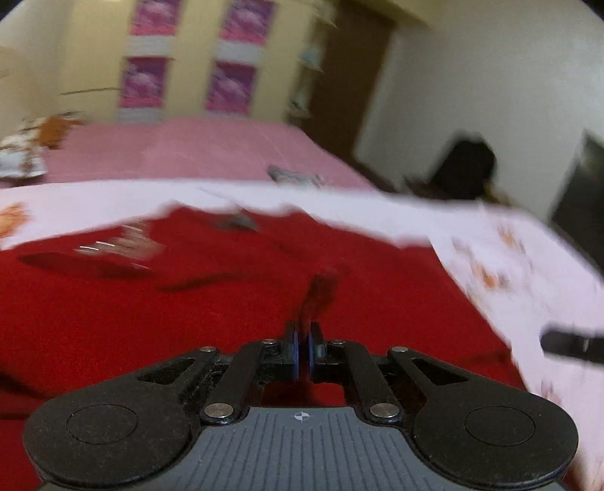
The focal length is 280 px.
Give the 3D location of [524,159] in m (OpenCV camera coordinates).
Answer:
(1.676, -0.789, 1.533)

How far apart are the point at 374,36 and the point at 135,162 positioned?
9.541ft

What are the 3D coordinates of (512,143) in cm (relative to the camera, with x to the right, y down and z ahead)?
(163.8, -93.4, 159.9)

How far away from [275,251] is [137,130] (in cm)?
161.1

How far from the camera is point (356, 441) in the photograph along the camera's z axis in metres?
0.06

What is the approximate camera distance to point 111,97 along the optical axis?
1561mm

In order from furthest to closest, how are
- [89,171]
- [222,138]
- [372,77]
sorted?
[372,77]
[222,138]
[89,171]

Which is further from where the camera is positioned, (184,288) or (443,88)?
(443,88)

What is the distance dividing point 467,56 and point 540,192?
1.41m

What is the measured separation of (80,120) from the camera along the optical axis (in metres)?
1.47

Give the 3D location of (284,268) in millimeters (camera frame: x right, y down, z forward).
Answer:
(-11, 3, 176)

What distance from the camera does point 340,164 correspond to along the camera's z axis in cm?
118.0

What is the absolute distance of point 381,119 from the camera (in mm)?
2945

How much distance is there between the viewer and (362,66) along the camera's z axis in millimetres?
2536

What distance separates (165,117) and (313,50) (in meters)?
1.59

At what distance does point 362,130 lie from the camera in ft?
10.26

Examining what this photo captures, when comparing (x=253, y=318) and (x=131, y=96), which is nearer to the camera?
(x=253, y=318)

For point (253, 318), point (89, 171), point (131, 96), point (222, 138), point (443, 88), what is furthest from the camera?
point (443, 88)

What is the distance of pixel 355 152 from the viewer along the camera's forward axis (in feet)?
10.83

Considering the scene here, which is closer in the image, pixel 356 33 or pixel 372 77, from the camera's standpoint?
pixel 356 33

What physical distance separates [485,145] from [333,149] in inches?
71.07

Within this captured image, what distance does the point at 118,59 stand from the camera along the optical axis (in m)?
1.38

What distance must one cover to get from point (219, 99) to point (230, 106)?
12.0cm
